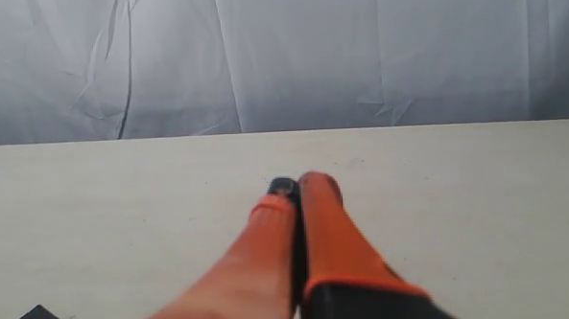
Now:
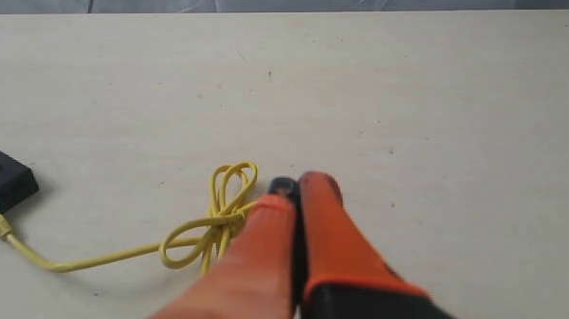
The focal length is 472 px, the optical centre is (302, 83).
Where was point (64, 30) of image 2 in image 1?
[99, 159]
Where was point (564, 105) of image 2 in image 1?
out of view
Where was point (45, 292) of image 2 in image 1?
out of view
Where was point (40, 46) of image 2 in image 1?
[77, 178]
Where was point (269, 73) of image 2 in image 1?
hidden
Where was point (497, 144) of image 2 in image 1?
[525, 283]
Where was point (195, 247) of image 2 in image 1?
out of view
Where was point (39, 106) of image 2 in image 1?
[77, 249]
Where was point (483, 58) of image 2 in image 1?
[503, 180]
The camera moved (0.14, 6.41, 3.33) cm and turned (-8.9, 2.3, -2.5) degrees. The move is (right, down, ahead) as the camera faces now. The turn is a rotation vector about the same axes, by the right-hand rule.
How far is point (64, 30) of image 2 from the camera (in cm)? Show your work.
Same point in image 1: (99, 159)
Lens distortion: small
Without the rotation = (99, 159) rotated by (8.9, -2.3, 2.5) degrees = (77, 76)
Parallax in y = 76 - 30 = 46 px
Pixels from centre = 76 - 83 = -7 px
Depth = (focal length * move down - pixels from centre * move ahead) / parallax = (472 * 6.41 - (-7) * 3.33) / 46 = (3025.52 - (-23.31)) / 46 = 3048.83 / 46 = 66.3 cm
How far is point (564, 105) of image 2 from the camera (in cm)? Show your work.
Same point in image 1: out of view, so can't triangulate
Depth by eye: about 46.8 cm
